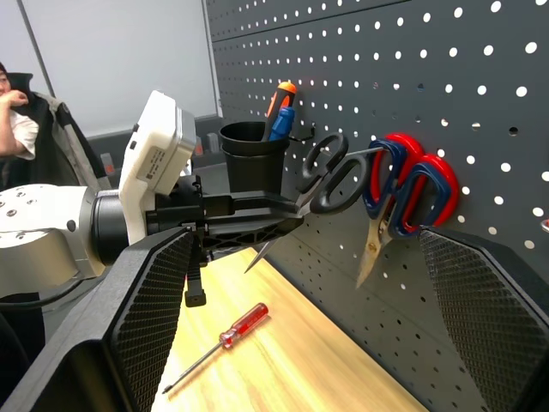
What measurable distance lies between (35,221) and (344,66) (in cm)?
27.1

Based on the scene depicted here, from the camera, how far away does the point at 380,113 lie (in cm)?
28.4

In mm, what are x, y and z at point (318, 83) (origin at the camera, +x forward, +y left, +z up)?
(346, -50, 127)

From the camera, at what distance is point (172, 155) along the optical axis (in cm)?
17.3

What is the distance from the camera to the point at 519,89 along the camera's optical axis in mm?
189

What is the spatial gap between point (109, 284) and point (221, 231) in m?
0.156

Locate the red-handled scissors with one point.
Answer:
(403,184)

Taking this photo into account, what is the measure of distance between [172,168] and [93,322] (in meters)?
0.126

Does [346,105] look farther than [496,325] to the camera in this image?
Yes

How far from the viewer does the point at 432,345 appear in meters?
0.313

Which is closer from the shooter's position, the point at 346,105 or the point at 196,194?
the point at 196,194

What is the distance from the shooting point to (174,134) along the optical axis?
16.8 centimetres

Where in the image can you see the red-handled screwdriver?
[224,336]

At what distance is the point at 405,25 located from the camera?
0.788 ft

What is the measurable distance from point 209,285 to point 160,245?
52.6cm

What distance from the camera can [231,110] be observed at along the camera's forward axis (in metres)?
0.578

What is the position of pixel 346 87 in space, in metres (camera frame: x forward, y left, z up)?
(0.310, -0.071, 0.111)

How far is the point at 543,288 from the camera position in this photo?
6.6 cm
